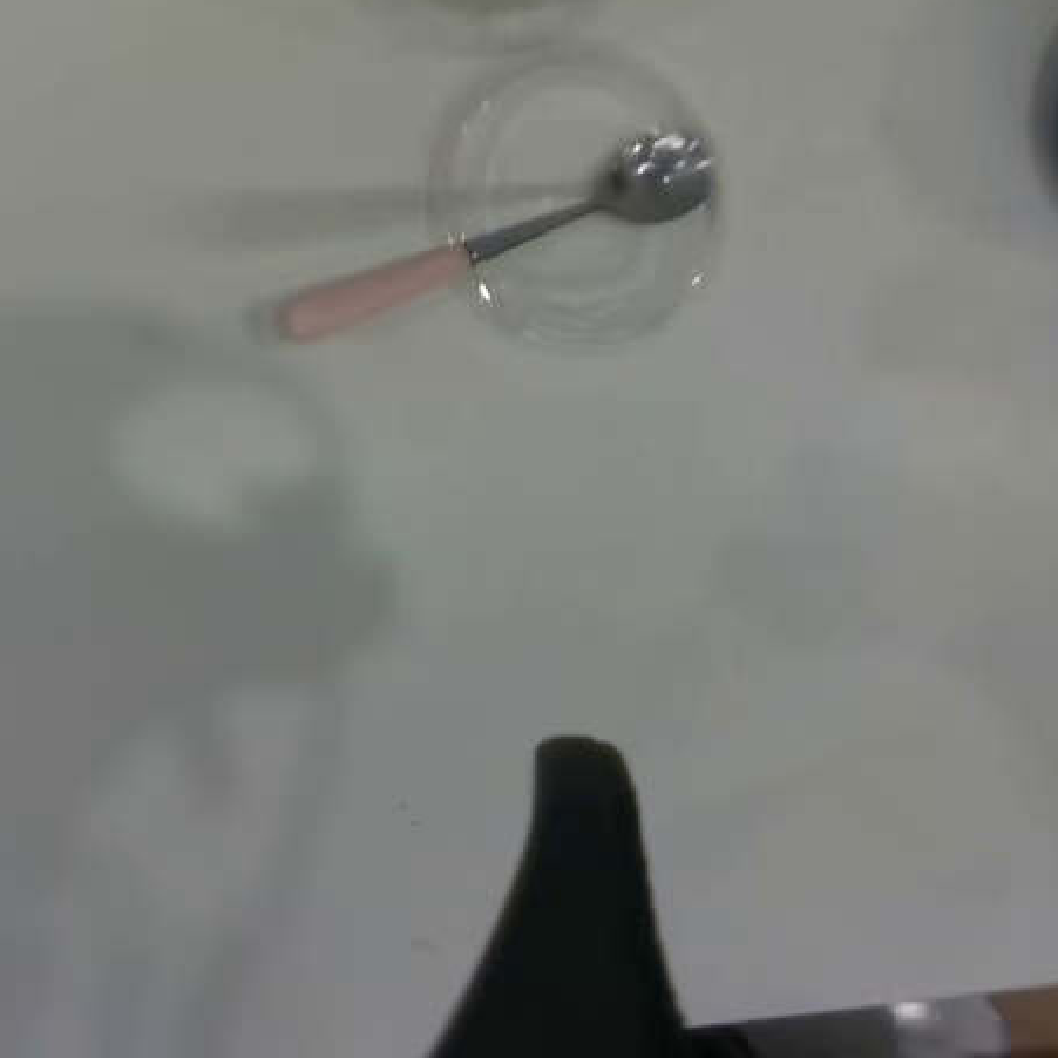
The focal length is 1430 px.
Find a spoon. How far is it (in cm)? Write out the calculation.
Location: (658, 179)
Endpoints: (287, 301), (714, 158)
Apparent size = √((714 − 287)² + (301 − 158)²) = 450 px
True size ≈ 13.9 cm
Depth = focal length × true size ÷ apparent size = 1430 × 13.9 ÷ 450 = 44.2 cm
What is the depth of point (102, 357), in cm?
41.0
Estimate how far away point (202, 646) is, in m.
0.420
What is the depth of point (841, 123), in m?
0.455
